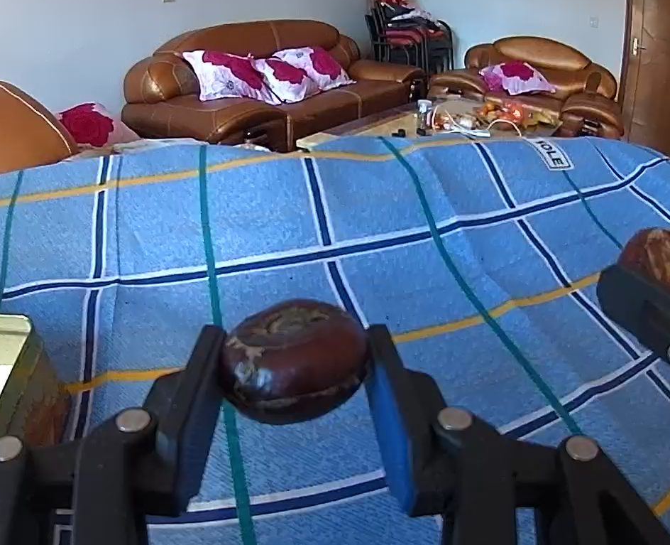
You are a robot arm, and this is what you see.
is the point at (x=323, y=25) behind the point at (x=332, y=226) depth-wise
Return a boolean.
True

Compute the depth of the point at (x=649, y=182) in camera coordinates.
34.1 centimeters.

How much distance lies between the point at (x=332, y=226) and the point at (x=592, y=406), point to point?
19.9 centimeters.

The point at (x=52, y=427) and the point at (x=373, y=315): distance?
18.4 centimeters.

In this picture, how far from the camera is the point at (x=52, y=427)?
16.4 centimeters.

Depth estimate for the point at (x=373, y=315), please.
25.3 centimeters.

